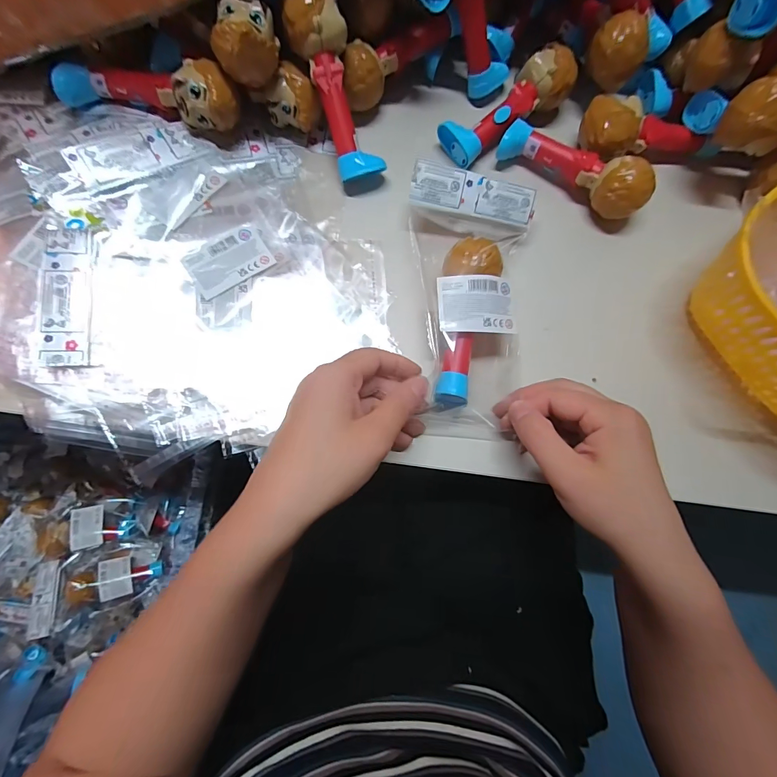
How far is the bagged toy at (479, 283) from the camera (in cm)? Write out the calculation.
Endpoints: (472, 171), (446, 436)
Real span ~ 19.9 cm
Span in pixels = sqrt((472 - 446)**2 + (436 - 171)**2) = 266 px
Focal length ~ 380 px
Depth = focal length * real span / span in pixels = 380 * 19.9 / 266 = 28.4 cm
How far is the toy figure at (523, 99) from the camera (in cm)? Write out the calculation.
Endpoints: (446, 154), (575, 57)
Real span ~ 13.4 cm
Span in pixels = sqrt((575 - 446)**2 + (154 - 57)**2) = 161 px
Depth = focal length * real span / span in pixels = 380 * 13.4 / 161 = 31.6 cm
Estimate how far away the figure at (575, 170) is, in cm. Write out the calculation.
Endpoints: (497, 149), (651, 197)
Real span ~ 13.2 cm
Span in pixels = sqrt((651 - 497)**2 + (197 - 149)**2) = 161 px
Depth = focal length * real span / span in pixels = 380 * 13.2 / 161 = 31.2 cm
